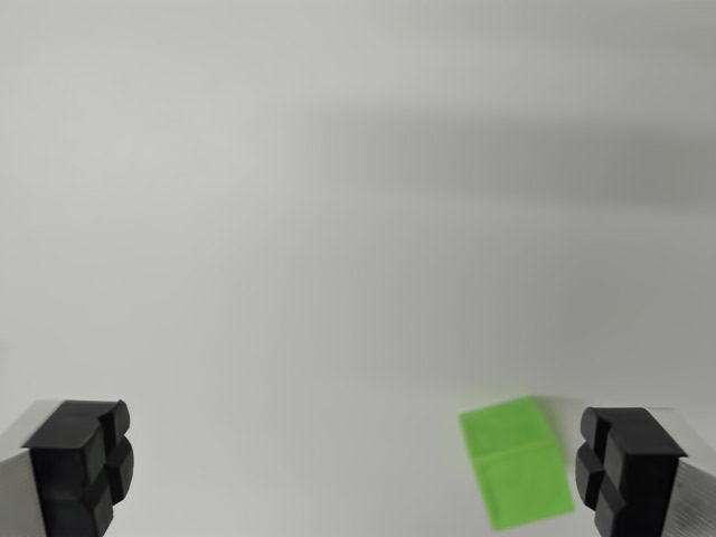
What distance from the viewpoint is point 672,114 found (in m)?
0.340

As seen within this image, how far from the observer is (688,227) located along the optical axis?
358 mm

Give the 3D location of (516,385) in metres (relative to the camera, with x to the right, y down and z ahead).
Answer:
(0.102, 0.079, 0.391)

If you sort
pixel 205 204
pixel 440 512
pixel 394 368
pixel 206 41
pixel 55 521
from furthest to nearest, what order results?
pixel 440 512 → pixel 394 368 → pixel 205 204 → pixel 206 41 → pixel 55 521

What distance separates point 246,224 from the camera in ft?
1.195

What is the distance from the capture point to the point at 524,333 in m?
0.381

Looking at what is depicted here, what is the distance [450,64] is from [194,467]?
32.8cm

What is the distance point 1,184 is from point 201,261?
0.133 meters

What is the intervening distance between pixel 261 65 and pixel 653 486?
0.312 meters

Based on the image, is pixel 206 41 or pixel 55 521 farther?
pixel 206 41

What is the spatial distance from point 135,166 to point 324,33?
5.61 inches

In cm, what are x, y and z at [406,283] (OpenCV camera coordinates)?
(2.6, 0.9, 37.3)

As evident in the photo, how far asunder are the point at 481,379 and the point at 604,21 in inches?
9.21

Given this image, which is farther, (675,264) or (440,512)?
(440,512)

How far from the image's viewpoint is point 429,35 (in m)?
0.331

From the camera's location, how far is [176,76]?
1.117ft

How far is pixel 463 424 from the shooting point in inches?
15.21

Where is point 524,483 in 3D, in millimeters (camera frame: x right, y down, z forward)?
(96, 131, 348)

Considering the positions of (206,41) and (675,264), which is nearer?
(206,41)

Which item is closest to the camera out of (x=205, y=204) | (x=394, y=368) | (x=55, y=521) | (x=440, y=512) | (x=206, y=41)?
(x=55, y=521)

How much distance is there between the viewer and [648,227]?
1.177ft

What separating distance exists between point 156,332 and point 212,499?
0.136 meters

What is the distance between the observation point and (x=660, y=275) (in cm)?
36.7
